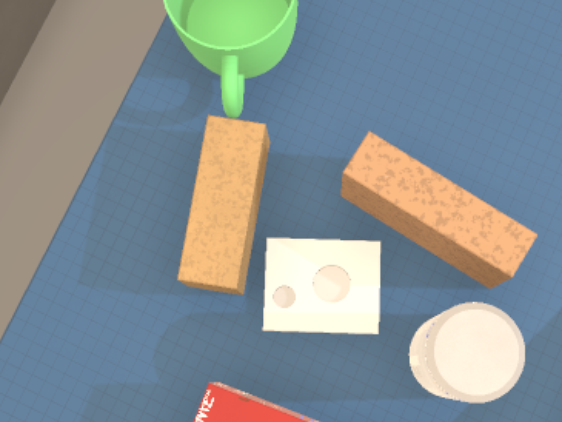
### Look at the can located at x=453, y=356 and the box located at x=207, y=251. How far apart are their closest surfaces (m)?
0.113 meters

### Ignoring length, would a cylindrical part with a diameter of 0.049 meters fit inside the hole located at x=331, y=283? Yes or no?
no

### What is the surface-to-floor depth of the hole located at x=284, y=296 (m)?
0.005 meters

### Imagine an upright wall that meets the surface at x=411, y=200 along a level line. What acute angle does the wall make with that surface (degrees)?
89°

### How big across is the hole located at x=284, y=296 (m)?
0.014 meters

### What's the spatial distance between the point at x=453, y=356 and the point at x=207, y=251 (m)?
0.172 meters

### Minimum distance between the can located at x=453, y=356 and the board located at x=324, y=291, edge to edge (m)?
0.022 meters

